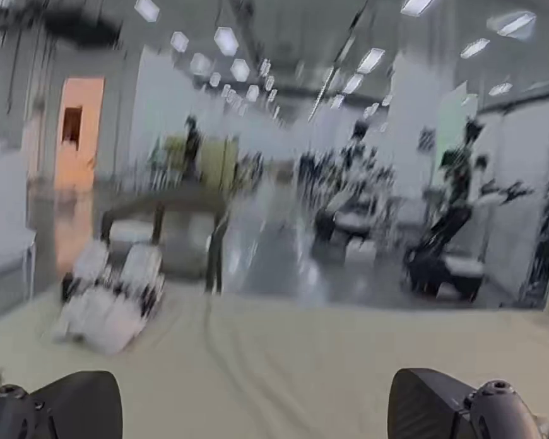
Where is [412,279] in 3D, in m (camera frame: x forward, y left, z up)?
(2.910, -1.185, -0.518)

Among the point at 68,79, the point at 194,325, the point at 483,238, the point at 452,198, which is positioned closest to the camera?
the point at 194,325

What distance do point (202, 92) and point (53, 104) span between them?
10.697 ft

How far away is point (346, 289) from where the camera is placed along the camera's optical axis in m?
2.945

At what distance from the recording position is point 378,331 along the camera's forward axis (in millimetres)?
1085

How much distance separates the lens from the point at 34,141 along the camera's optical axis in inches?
247.78

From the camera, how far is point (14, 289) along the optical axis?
1.914m

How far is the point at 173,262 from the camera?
5.387 feet

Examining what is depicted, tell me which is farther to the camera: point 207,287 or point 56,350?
point 207,287

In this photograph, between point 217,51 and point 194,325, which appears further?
point 217,51

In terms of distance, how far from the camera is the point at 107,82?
6.598 meters

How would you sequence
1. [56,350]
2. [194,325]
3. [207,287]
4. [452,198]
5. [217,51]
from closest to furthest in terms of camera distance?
[56,350] < [194,325] < [207,287] < [452,198] < [217,51]

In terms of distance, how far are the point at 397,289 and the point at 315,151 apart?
5681 mm

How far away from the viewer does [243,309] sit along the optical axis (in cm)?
115.7

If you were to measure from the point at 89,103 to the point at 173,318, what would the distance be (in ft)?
23.336

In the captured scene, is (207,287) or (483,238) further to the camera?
(483,238)

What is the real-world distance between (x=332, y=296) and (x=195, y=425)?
228.8 cm

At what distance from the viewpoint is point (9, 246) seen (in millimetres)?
1496

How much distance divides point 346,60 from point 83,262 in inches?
320.92

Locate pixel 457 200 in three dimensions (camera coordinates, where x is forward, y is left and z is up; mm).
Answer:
(2877, -1598, 161)

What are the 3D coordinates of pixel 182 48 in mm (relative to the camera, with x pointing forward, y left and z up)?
(7070, 1993, 3756)

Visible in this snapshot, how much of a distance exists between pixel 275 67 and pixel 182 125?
2582mm

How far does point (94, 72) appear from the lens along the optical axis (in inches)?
254.77
